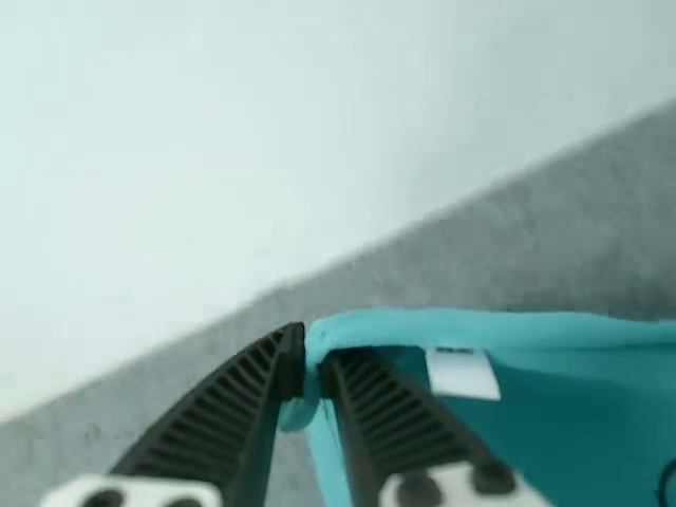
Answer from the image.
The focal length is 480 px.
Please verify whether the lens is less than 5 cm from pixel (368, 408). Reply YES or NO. NO
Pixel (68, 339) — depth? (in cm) ~34.5 cm
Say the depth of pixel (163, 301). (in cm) ~32.4 cm
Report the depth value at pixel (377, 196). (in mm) ~292 mm
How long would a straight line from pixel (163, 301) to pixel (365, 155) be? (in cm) ~16.6 cm
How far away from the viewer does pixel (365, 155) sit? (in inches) ~11.7 in
